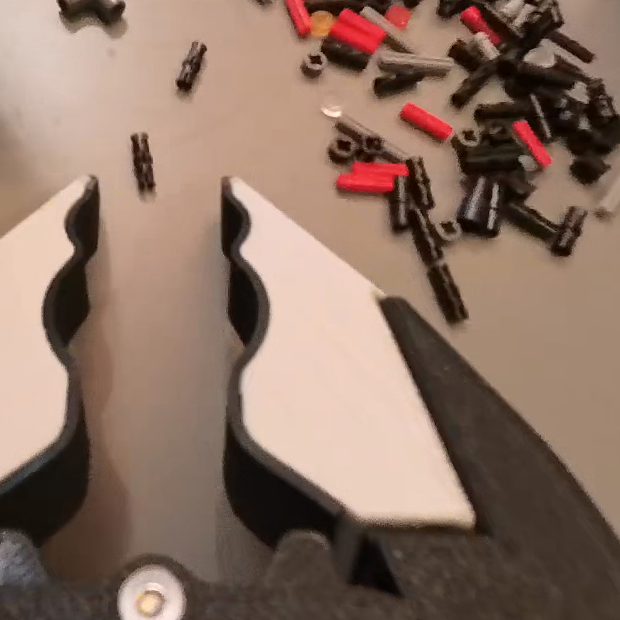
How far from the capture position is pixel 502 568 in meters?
0.069

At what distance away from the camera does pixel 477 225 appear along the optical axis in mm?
177

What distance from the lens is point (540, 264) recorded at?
185 mm

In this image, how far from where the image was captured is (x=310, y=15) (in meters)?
0.185

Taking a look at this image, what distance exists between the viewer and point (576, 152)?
0.200 metres

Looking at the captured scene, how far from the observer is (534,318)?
0.589 ft
